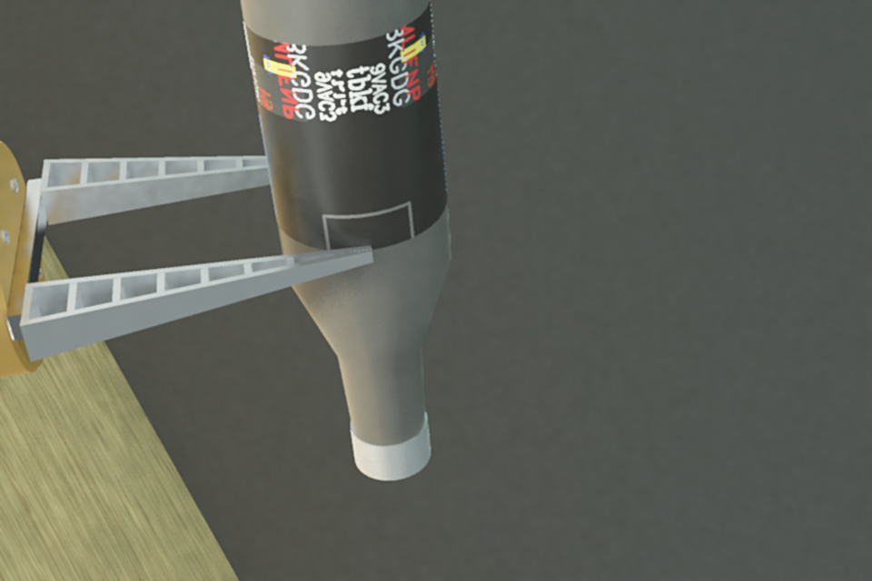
Input: Compute the depth of the bottle at [361, 192] in camera coordinates. Use m.
Output: 0.47 m
Input: Compute the depth of the spot at [605, 58] in camera coordinates. Use m.
Output: 1.65 m
Input: Compute the depth of the spot at [593, 246] in camera coordinates. Use m.
Output: 1.61 m
Input: Compute the depth of the spot at [775, 387] in camera coordinates. Use m.
Output: 1.57 m
Input: Compute the depth of the spot at [457, 127] in camera coordinates. Use m.
Output: 1.64 m
Input: Compute the depth of the spot at [164, 461] in camera coordinates. Use m.
Output: 1.53 m
